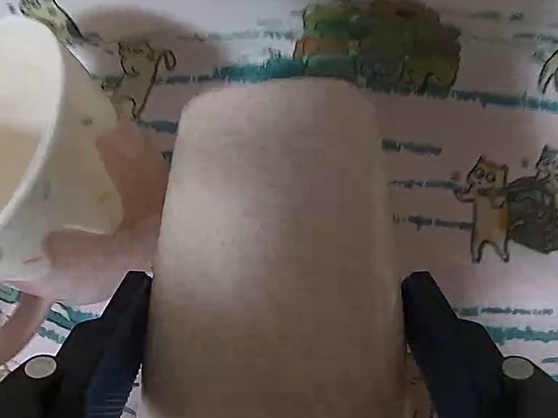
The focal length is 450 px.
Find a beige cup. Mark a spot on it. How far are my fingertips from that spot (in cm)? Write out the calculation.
Where the fingertips would meet: pixel (282, 285), depth ≈ 12.9 cm
Beige cup: pixel (276, 253), depth ≈ 10.6 cm
Forward = object depth - fingertip depth = 10.6 - 12.9 = -2.3 cm
Right of the fingertips ≈ -0.2 cm
Down from the fingertips ≈ -1.5 cm
Distance = √(forward² + right² + down²) = √((-2.3)² + (-0.2)² + (-1.5)²) = 2.8 cm
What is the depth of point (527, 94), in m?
0.183
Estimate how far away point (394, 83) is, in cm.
19.7
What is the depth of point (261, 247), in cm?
10.7
